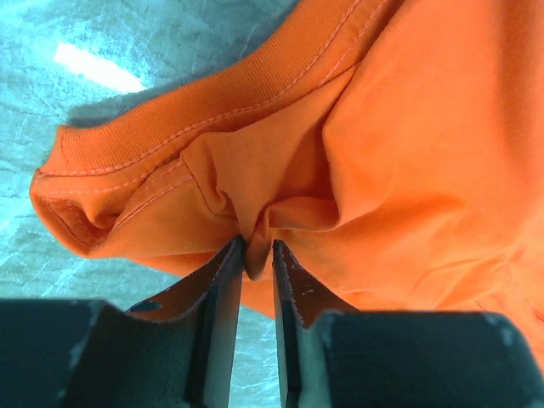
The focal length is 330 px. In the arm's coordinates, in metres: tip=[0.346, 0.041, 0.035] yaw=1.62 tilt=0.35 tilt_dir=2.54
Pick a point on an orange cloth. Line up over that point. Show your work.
Orange cloth: pixel (375, 140)
Going straight down, the gripper lands at: (256, 242)
Offset right in the picture: about 0.055 m
Offset up in the picture: about 0.041 m
Picture right, in the arm's axes = (cos(yaw), sin(yaw)) = (cos(1.62), sin(1.62)) = (-0.049, 0.999)
Picture up, in the arm's axes = (-sin(yaw), cos(yaw)) = (-0.999, -0.049)
Move = offset right * picture right + offset up * picture up = 0.055 * (-0.049, 0.999) + 0.041 * (-0.999, -0.049) = (-0.044, 0.053) m
New position = tip + move = (0.346, 0.041) + (-0.044, 0.053) = (0.302, 0.094) m
Length of the move = sqrt((-0.044)^2 + 0.053^2) = 0.069 m
Lined up already (within 0.02 m)? 0.069 >= 0.02, so no
